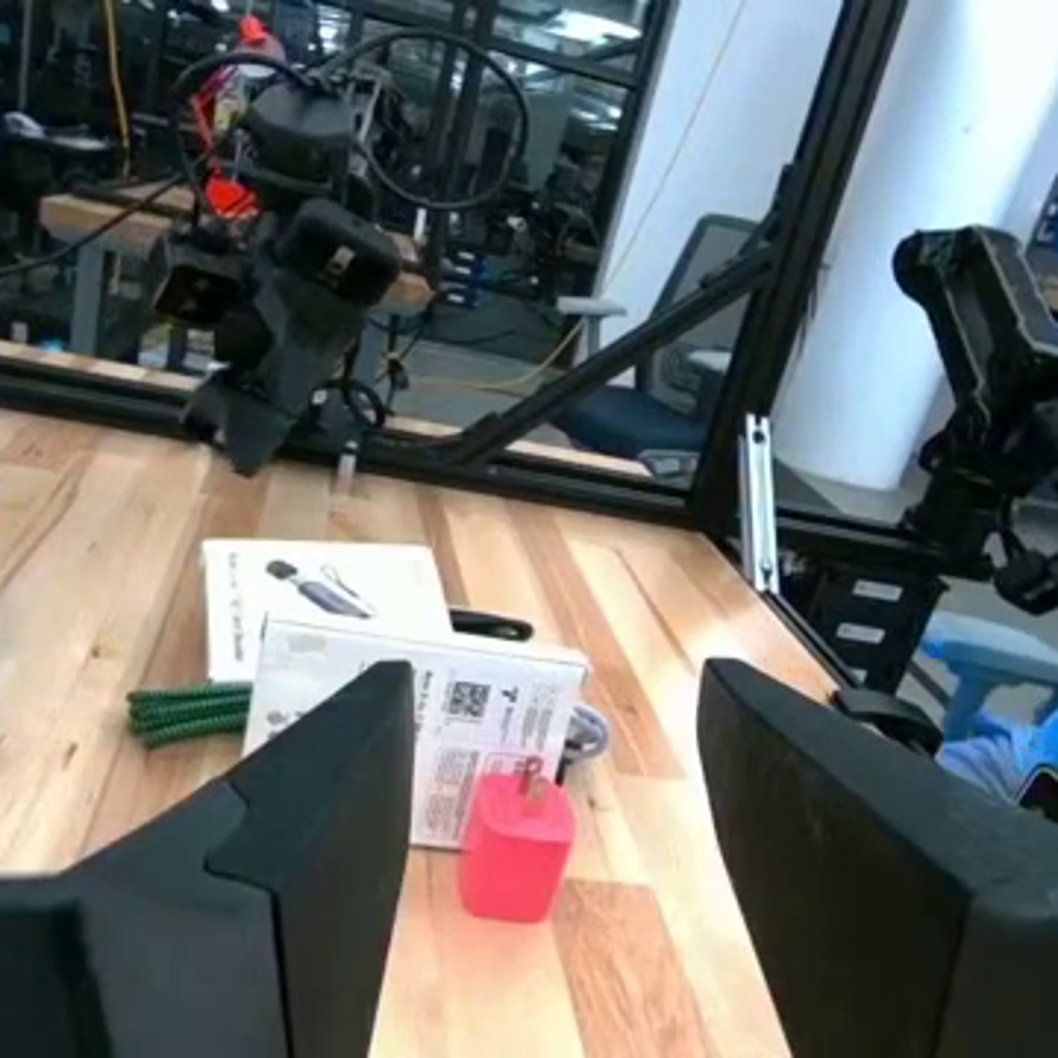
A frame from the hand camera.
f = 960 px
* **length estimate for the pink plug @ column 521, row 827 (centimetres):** 5.4
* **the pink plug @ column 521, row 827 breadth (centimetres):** 3.5
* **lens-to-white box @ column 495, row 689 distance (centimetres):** 33.1
